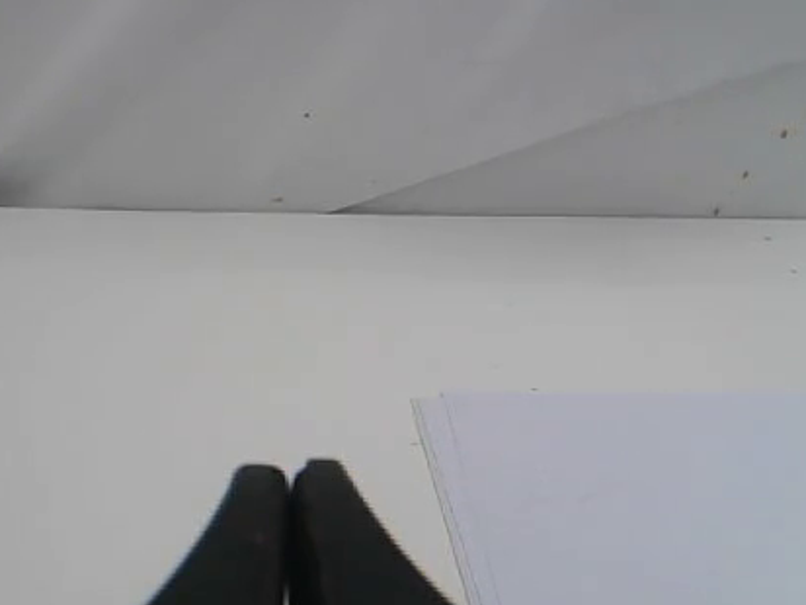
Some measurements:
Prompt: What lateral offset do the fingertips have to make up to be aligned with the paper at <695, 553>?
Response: right by 17.3 centimetres

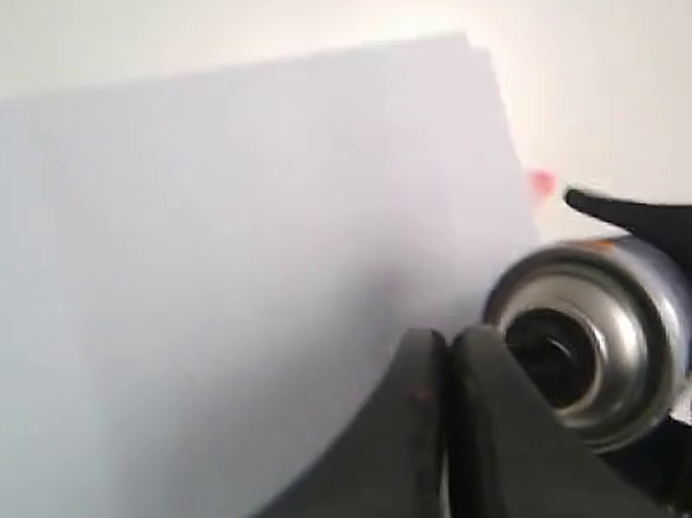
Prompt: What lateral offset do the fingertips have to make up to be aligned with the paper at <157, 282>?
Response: left by 9.0 centimetres

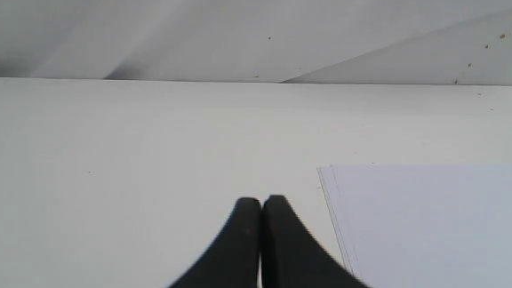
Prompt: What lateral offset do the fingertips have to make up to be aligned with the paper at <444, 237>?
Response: right by 17.1 centimetres

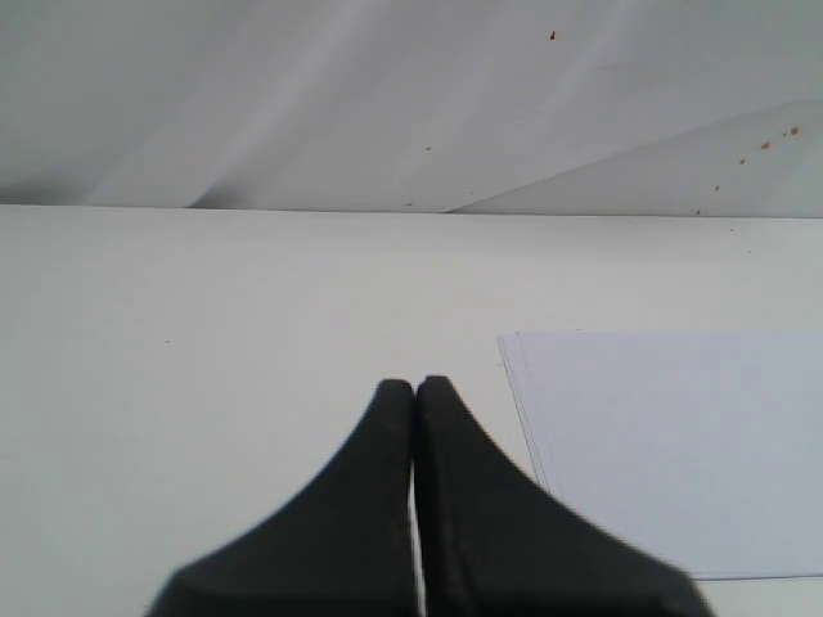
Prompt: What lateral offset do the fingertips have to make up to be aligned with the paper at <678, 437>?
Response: right by 17.1 centimetres

